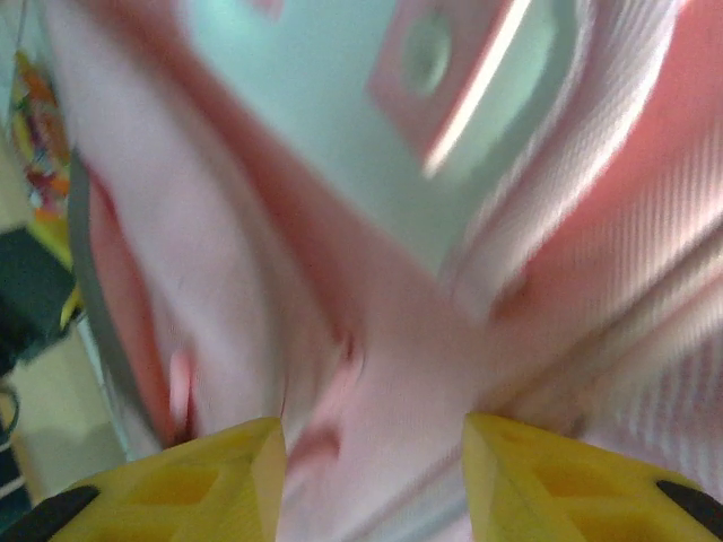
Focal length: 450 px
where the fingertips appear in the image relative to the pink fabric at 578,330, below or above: Below
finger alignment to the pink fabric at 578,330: Right: 3.7 cm, up: 2.8 cm
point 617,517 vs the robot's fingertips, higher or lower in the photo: Lower
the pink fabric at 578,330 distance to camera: 7.9 cm
